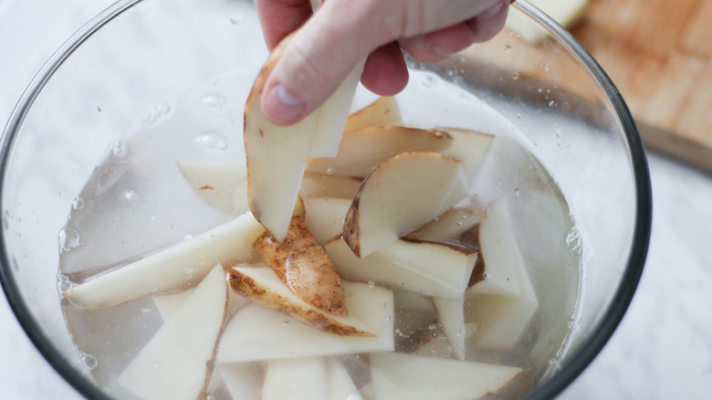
- Is the raw potato wedge near [286, 150] less than 0.2 metres away from where the picture was taken? Return a boolean.
- false
- Is point [87, 236] less than 0.93 metres away from where the picture was taken? Return a boolean.
- true
- Is point [588, 215] less than 0.7 metres away from where the picture was taken? Return a boolean.
- true
- Is point [486, 210] less than 0.3 metres away from where the picture was taken? Return a boolean.
- false
